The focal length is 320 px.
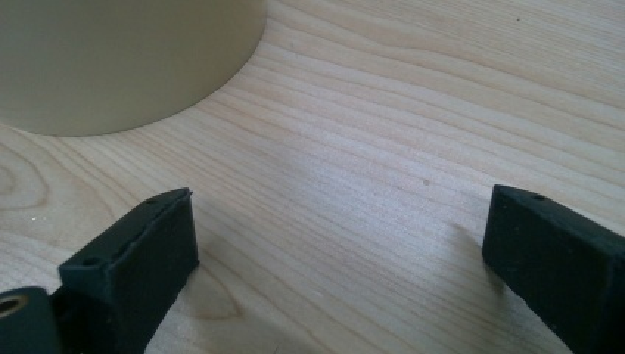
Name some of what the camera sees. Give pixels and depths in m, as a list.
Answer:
- container wall [126, 61]: 0.097 m

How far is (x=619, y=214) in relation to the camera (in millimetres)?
104

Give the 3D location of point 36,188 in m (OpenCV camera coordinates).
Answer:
(-0.094, 0.004, 0.108)

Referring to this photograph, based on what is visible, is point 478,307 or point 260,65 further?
point 260,65

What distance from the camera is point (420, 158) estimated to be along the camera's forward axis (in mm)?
114

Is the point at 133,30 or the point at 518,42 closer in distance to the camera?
the point at 133,30

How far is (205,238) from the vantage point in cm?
10.0

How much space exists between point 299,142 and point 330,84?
3.0 centimetres

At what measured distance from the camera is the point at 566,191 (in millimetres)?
108

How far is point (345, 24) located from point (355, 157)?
0.234ft

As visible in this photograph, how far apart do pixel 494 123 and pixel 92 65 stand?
0.137 metres

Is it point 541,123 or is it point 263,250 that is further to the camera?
point 541,123

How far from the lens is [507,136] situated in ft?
0.388

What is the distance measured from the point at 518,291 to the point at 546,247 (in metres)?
0.015

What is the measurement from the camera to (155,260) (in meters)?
0.066

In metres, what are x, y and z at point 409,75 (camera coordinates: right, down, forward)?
(0.040, -0.042, 0.132)

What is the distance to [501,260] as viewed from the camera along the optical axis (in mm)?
79

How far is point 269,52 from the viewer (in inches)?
5.46
